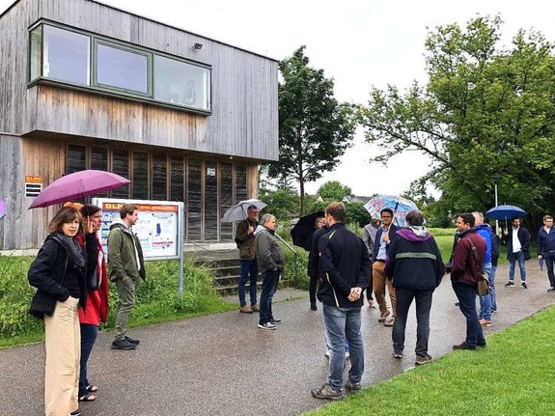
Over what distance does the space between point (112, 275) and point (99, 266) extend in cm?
165

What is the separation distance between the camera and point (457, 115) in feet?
81.1

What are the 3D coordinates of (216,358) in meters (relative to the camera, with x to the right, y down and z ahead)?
(-0.76, 1.89, 6.33)

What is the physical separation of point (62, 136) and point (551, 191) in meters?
24.1

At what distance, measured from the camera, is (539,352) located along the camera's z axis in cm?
635

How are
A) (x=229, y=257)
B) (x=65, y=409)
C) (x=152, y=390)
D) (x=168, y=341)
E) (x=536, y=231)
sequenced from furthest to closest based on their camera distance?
(x=536, y=231) > (x=229, y=257) > (x=168, y=341) > (x=152, y=390) > (x=65, y=409)

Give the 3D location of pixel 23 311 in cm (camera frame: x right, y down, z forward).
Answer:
(-368, 150, 732)

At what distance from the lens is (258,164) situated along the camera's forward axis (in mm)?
17598

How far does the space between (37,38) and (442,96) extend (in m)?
18.9

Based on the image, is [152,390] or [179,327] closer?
[152,390]

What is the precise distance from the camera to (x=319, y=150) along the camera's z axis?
25.9 meters

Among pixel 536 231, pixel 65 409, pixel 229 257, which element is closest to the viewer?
pixel 65 409

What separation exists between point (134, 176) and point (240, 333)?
8211mm

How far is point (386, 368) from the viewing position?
5949 millimetres

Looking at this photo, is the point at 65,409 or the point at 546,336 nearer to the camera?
the point at 65,409

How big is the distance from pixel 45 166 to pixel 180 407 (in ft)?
33.4

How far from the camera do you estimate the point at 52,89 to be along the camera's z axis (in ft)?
39.8

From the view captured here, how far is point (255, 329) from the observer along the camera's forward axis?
794cm

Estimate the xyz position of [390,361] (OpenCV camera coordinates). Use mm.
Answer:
(1388, 1886, 6223)

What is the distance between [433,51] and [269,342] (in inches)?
943

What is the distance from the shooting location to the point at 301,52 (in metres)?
25.8

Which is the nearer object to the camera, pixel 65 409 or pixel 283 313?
pixel 65 409

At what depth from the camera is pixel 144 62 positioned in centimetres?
1396
